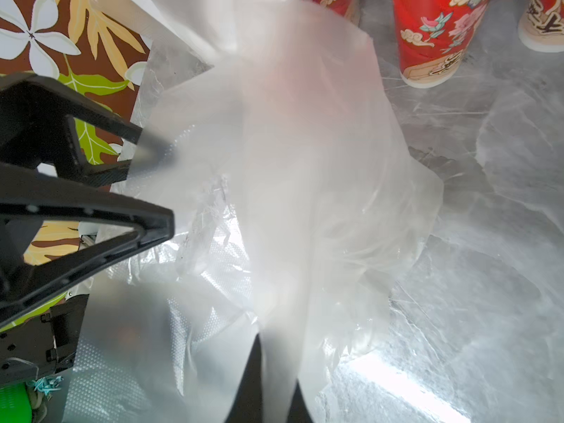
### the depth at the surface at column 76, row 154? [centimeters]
14.1 centimeters

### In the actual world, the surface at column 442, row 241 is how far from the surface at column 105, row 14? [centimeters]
74.1 centimeters

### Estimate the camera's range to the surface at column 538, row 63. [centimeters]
24.9 centimeters

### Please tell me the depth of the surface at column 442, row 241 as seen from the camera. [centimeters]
26.3 centimeters

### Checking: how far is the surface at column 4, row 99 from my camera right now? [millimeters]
103 millimeters

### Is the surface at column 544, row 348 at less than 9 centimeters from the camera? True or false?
false

